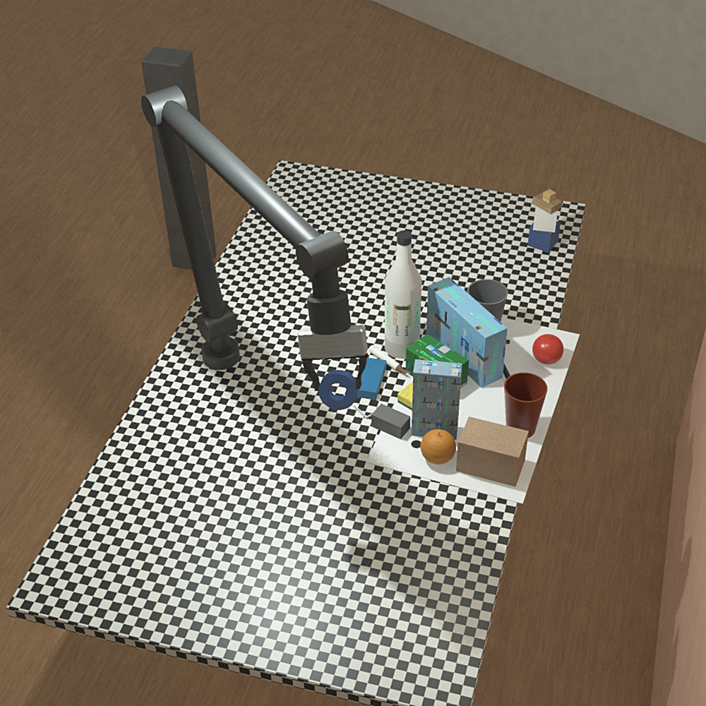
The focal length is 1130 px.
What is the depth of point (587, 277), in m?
3.889
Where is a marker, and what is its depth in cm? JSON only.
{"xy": [387, 359], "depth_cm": 240.4}
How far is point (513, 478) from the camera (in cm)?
213.7
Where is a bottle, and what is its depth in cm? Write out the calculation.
Location: (402, 300)
Edges: (385, 294), (421, 294)
Size in the image = 421 - 385 = 36 px
Actual size ~ 7.4 cm
Depth = focal length * actual size / size in the image = 1130 * 7.4 / 36 = 232.3 cm
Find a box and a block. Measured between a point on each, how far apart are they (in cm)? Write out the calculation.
Box: at (467, 330), depth ~ 231.5 cm
Block: at (390, 421), depth ~ 224.0 cm
Difference across the image ~ 24.2 cm
Depth difference = 231.5 - 224.0 = 7.5 cm
Distance = sqrt(difference across the image**2 + depth difference**2) = sqrt(24.2**2 + 7.5**2) = 25.3 cm
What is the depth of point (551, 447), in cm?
329.8
